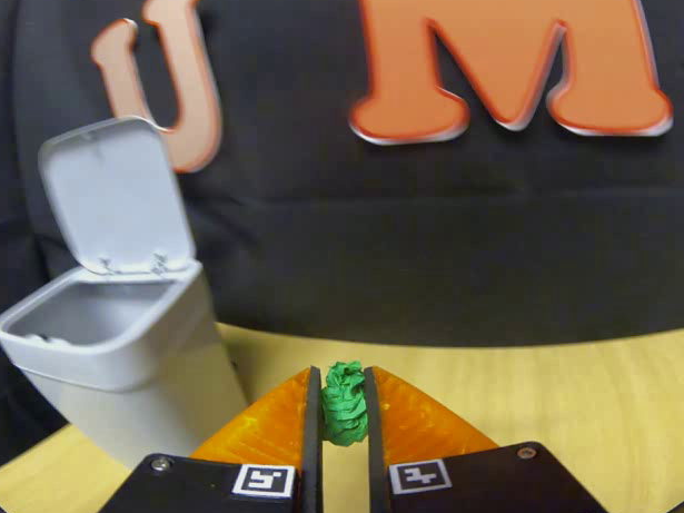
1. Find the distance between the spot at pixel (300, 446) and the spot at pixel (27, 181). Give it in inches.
34.8 inches
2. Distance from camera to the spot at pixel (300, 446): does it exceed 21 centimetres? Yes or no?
no
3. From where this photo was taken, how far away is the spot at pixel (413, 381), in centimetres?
56.8 centimetres
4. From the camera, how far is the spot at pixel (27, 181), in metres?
0.565 metres
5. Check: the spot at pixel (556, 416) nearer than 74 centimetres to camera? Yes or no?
yes
